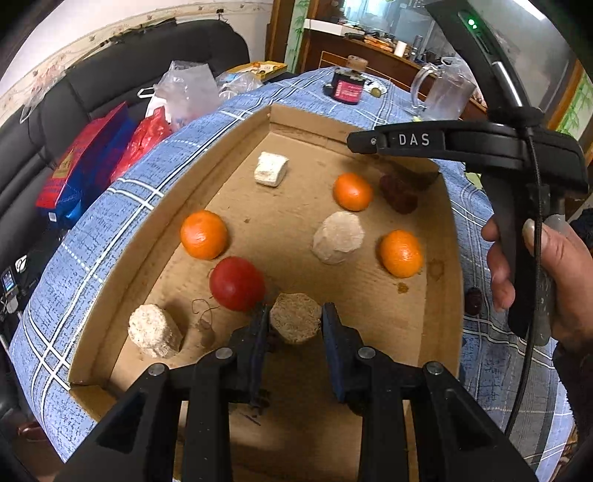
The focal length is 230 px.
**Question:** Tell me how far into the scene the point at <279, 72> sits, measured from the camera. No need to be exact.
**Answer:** 886 millimetres

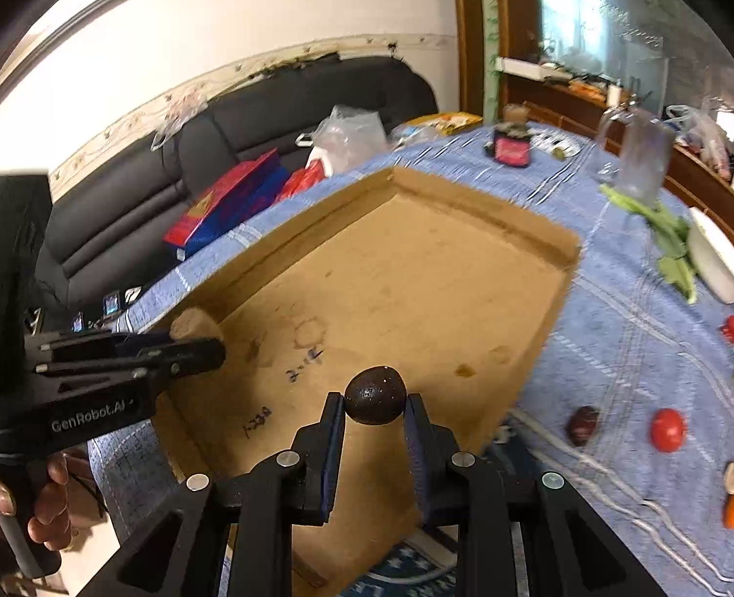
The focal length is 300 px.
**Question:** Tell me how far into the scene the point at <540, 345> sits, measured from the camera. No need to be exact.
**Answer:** 146 millimetres

